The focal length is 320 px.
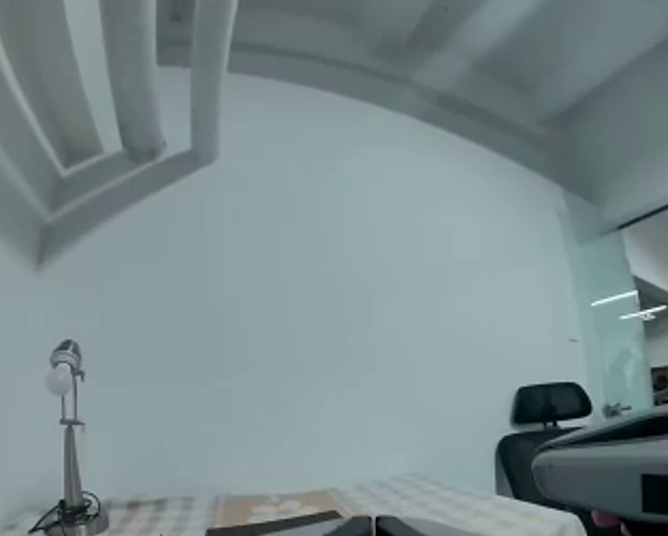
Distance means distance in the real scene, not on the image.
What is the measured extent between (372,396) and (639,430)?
0.95 m

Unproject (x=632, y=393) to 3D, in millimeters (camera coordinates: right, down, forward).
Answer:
(1992, 709, 1498)

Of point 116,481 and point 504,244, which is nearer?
point 116,481

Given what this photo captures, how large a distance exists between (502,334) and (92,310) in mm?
1549

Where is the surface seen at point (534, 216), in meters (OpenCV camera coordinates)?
(1.162, -0.357, 1.741)

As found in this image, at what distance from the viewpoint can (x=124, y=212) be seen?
3.294ft

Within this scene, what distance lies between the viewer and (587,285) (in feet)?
5.62

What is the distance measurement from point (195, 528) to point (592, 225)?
2841 millimetres

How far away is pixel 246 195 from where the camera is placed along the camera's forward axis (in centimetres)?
115.9

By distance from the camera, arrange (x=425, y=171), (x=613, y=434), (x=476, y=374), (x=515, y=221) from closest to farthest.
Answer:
(x=613, y=434), (x=476, y=374), (x=425, y=171), (x=515, y=221)

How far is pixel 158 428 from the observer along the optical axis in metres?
0.78

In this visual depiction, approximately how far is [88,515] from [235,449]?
425mm

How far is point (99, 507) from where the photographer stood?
0.53m

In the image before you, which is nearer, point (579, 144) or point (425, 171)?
point (425, 171)

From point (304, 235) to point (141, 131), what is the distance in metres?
0.65

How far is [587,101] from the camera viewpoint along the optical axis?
2402 millimetres

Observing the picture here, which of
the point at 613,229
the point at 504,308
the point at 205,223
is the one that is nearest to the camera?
the point at 205,223

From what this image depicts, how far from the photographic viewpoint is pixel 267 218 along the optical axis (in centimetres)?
114.7

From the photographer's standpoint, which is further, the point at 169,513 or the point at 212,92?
the point at 212,92

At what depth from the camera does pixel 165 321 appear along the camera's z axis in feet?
2.97

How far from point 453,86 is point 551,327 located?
182.2cm

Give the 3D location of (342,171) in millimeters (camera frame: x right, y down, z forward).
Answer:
(31, -392, 1344)

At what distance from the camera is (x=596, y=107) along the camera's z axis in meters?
2.33
